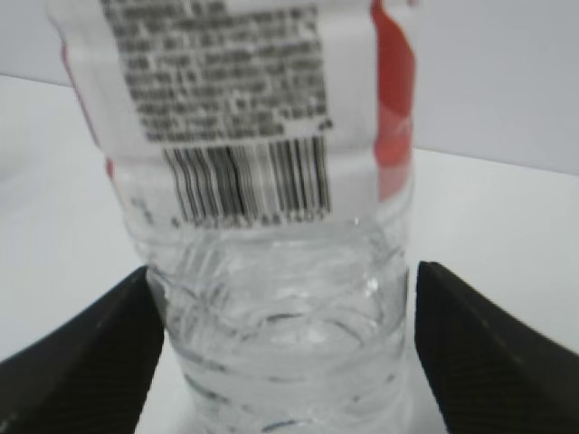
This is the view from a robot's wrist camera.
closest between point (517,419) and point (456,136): Point (517,419).
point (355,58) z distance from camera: 29.0 cm.
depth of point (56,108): 45.2 cm.
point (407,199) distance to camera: 25.1 cm.
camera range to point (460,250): 20.9 cm.
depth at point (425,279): 11.0 cm.
